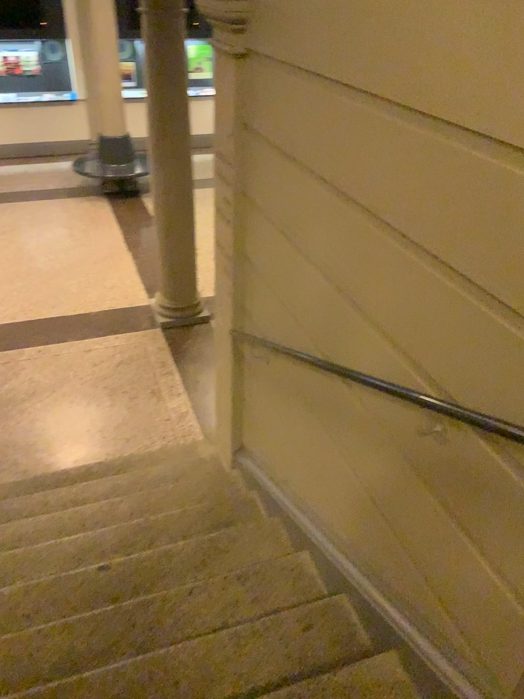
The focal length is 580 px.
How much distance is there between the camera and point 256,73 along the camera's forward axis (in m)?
2.25

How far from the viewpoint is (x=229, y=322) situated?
304 centimetres

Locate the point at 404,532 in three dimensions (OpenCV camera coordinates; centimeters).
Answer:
(43, 57, 173)

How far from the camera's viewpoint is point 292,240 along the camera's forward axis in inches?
85.3

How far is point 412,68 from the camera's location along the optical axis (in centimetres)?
134

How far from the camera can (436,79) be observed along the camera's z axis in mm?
1269

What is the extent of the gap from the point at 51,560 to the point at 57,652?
2.49 ft

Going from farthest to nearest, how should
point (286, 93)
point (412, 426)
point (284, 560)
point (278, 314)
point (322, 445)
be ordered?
point (284, 560) → point (278, 314) → point (322, 445) → point (286, 93) → point (412, 426)

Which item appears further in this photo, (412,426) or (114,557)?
(114,557)

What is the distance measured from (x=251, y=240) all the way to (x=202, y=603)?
1537 millimetres

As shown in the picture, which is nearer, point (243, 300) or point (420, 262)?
point (420, 262)

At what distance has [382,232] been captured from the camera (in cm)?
158

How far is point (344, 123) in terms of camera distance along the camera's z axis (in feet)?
5.49

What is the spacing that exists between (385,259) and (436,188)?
0.30 metres

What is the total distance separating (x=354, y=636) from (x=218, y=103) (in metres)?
2.24

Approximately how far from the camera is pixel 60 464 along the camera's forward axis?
13.5ft

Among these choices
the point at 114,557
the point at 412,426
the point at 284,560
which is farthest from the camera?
the point at 114,557

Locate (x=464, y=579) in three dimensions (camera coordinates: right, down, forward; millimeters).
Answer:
(518, 604, 1482)

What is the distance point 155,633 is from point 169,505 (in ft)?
3.77

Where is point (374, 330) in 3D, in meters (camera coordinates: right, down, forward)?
(0.33, -0.03, 1.72)

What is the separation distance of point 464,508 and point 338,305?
0.75 metres

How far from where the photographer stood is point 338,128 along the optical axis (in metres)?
1.71
